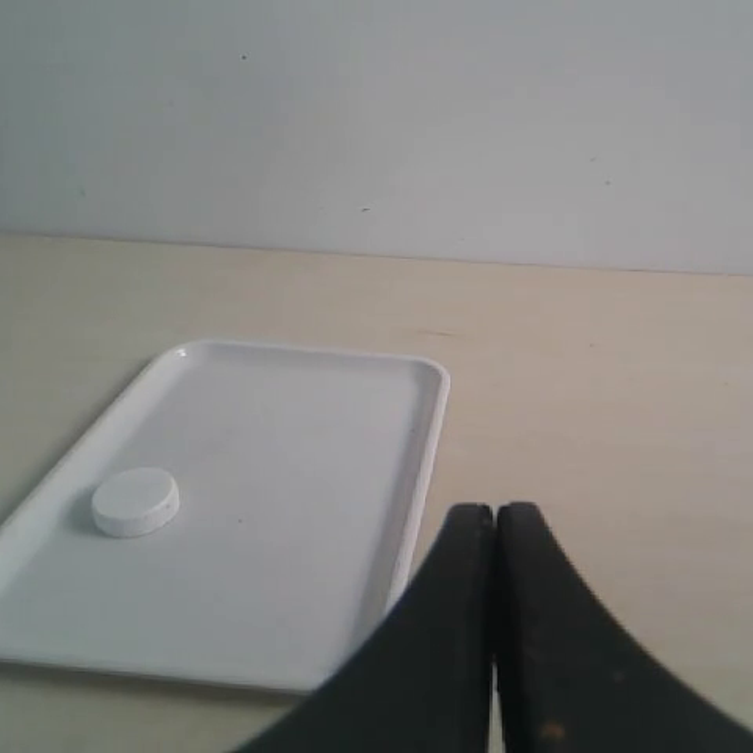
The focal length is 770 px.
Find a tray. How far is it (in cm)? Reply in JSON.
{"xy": [295, 451], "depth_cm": 44.1}
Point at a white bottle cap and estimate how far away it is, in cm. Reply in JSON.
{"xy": [135, 502], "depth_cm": 37.9}
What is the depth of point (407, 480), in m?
0.425
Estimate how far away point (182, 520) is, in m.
0.388
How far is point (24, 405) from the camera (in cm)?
46.3
